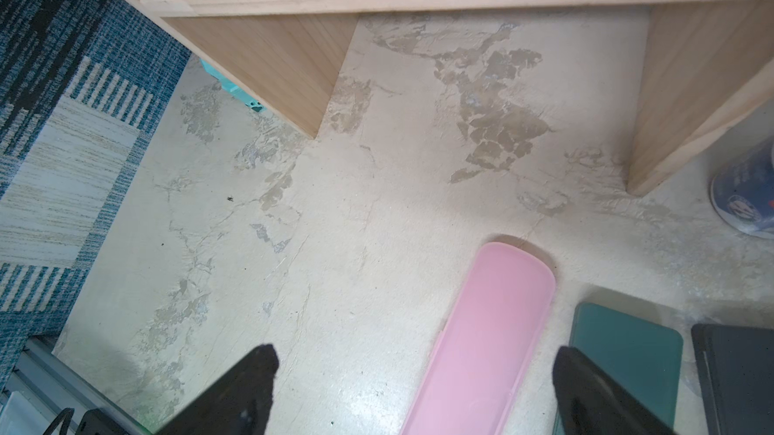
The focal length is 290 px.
Prompt: Moving forward 0.2 m along where it's aimed, does the hand stay short of the dark green case at pixel (635, 349)?
Response: no

Prompt: Moving forward 0.21 m along where it's aimed, does the hand stay short of the floor pink case at pixel (481, 354)?
Response: no

Prompt: How far is the floor pink case at pixel (481, 354) displaced sideways from the gripper fingers? I need it in m. A rough figure will do.
Response: 0.06 m to the right to line up with the floor pink case at pixel (481, 354).

Prompt: Tell me the sideways offset of the dark green case at pixel (635, 349) relative to the end effector. I need it in m. A rough figure will do.
Response: 0.17 m to the right or so.

